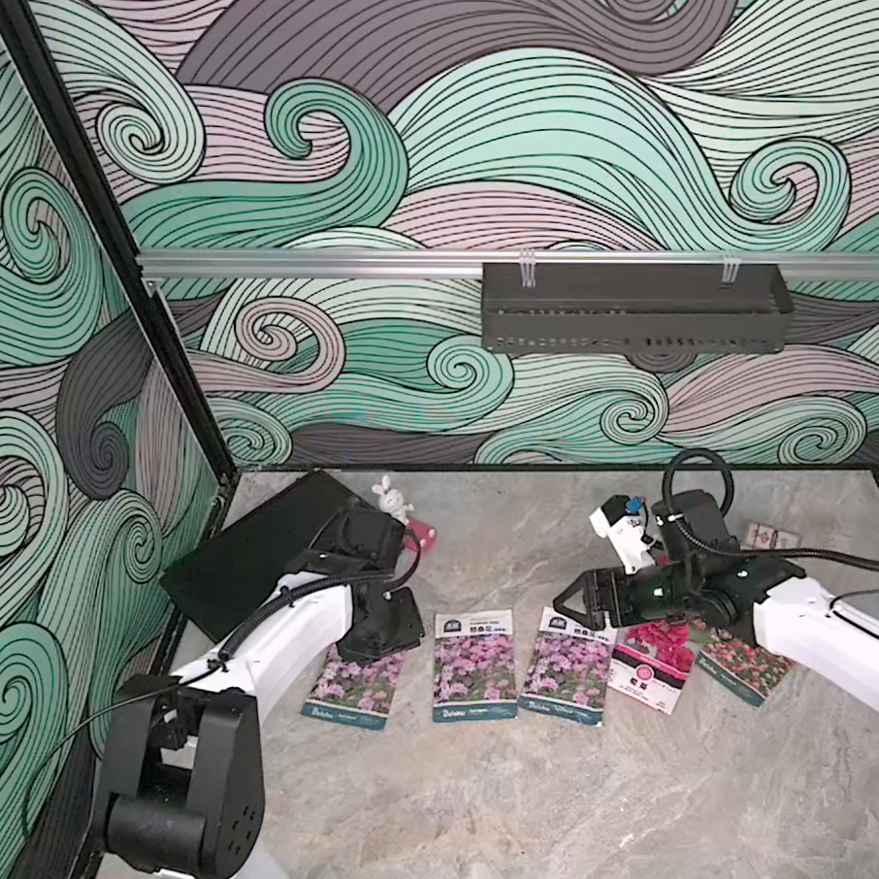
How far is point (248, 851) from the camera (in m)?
0.490
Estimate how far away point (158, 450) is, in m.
1.079
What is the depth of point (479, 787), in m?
0.876
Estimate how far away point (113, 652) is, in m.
0.955
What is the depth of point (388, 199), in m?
0.920
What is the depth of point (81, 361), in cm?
88.7
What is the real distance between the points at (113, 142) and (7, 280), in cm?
23.5
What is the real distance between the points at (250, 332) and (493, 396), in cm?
38.5
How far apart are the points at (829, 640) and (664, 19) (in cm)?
68.6
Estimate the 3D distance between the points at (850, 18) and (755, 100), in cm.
11.7
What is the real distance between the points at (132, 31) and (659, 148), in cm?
60.7
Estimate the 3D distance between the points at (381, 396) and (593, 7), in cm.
62.2
